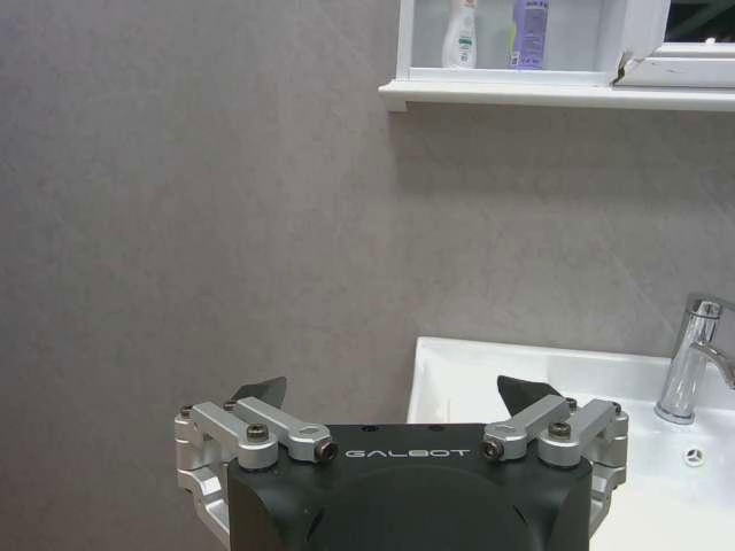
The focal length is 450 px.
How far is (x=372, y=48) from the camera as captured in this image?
68.5 centimetres

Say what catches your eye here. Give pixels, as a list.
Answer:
- washbasin [482,380]

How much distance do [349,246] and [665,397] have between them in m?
0.533

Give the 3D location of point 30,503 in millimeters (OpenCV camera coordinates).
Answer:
(-735, 480, 975)

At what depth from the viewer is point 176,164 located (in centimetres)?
76.3

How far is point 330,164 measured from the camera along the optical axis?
2.396 feet

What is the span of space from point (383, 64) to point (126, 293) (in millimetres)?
600

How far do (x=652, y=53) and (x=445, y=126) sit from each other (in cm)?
27.5

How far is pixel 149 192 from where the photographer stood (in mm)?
780

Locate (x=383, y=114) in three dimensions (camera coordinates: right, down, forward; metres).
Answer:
(0.021, -0.261, 0.703)

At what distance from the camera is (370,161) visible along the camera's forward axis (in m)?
0.721

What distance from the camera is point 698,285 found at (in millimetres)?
693

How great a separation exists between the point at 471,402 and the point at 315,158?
1.502 ft

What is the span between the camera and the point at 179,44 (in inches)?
28.33

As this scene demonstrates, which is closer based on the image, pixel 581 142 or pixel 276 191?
pixel 581 142

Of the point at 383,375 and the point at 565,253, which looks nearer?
the point at 565,253

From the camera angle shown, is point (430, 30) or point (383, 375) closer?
point (430, 30)

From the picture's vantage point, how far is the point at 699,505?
61.4 centimetres
